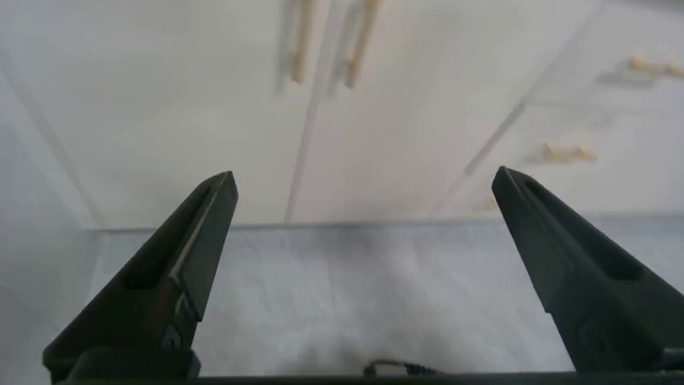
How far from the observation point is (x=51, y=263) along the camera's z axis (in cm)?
60.9

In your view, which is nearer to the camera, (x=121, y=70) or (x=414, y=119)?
(x=121, y=70)

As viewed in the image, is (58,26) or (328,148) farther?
(328,148)

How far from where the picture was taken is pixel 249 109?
21.65 inches

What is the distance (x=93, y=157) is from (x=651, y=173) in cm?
142.9

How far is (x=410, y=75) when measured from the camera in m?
0.551

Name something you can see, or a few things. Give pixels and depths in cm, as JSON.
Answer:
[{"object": "door handles", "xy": [358, 48], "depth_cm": 48.8}]

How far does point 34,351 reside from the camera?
1.870 ft

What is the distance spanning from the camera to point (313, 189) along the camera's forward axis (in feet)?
2.528

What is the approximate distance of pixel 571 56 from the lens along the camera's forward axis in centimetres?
57.5

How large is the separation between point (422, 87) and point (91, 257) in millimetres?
781

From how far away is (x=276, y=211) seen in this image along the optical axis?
813mm

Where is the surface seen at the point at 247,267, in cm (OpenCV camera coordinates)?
(-23.5, 18.6, 88.7)

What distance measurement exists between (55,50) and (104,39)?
64 mm

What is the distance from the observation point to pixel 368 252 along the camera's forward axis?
1007 millimetres

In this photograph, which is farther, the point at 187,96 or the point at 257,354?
the point at 257,354

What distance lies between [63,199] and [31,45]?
1.075ft

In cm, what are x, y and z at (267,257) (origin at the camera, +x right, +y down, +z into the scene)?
(-18.8, 16.3, 91.8)
